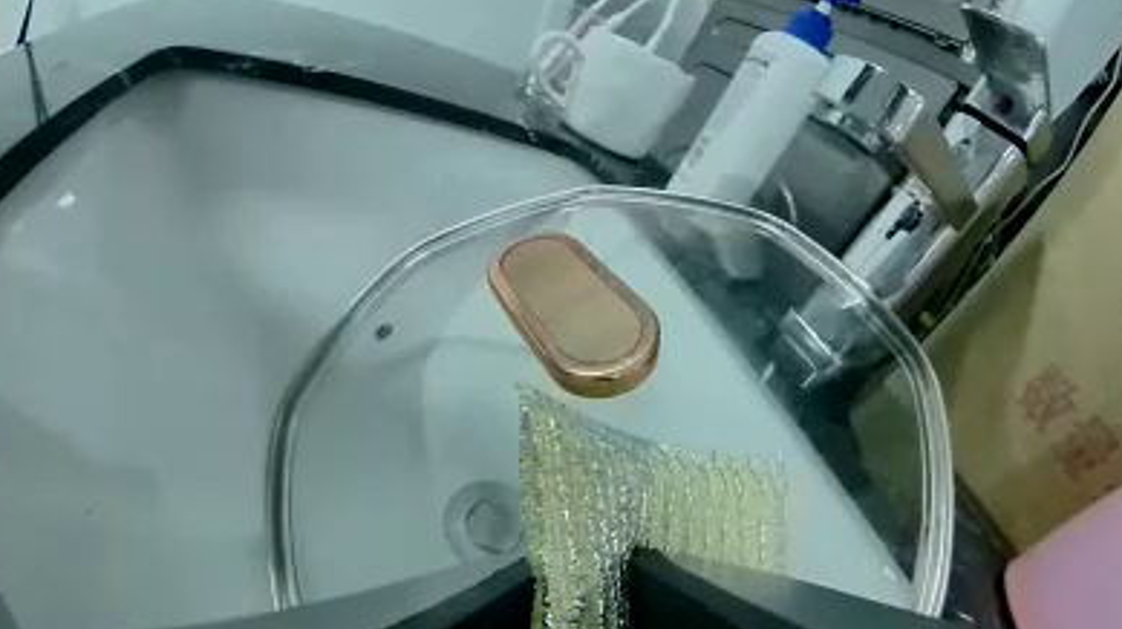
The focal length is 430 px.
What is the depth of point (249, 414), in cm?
17.8
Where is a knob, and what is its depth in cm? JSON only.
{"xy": [575, 315], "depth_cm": 13.2}
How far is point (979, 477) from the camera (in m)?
0.201
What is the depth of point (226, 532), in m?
0.139
